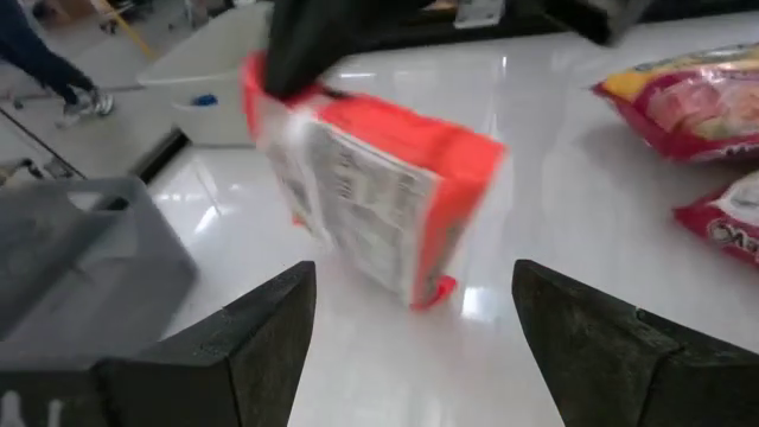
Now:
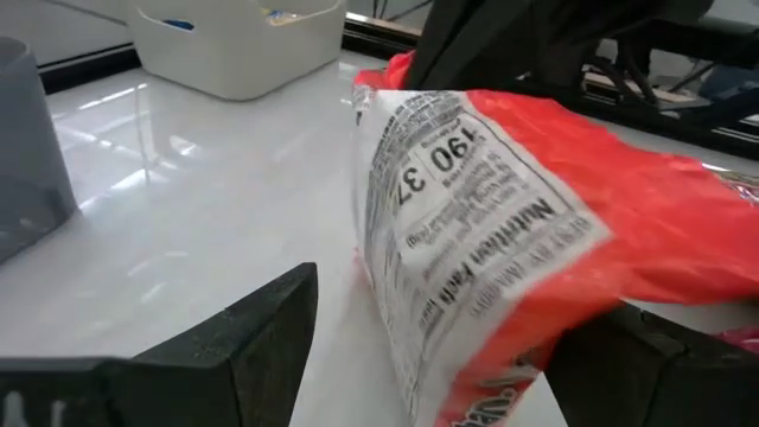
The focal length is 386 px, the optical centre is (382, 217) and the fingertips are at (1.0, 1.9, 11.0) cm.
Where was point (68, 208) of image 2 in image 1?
[192, 267]
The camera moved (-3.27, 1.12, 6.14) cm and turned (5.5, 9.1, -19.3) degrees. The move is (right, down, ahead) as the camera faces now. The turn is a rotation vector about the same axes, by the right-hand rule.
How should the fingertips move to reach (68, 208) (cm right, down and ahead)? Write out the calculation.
In image 1: (192, 267)
Lens distortion: small
Without the rotation = (192, 267) rotated by (-5.5, -9.1, 19.3) degrees = (94, 227)
Shift in x = 94 - 68 = 26 px
Pixels from centre = 94 - 382 = -288 px
Depth = (focal length × move right - pixels from centre × move ahead) / shift = (386 × (-3.27) - (-288) × 6.14) / 26 = (-1262.22 - (-1768.32)) / 26 = 506.1 / 26 = 19.5 cm
Right of the camera ≈ -16.1 cm
Down from the camera ≈ -0.5 cm
Offset = (right, down, depth) - fingertips = (-16.1, -0.5, 19.5) - (1.0, 1.9, 11.0) = (-17.1, -2.4, 8.5) cm
Between the fingers? no
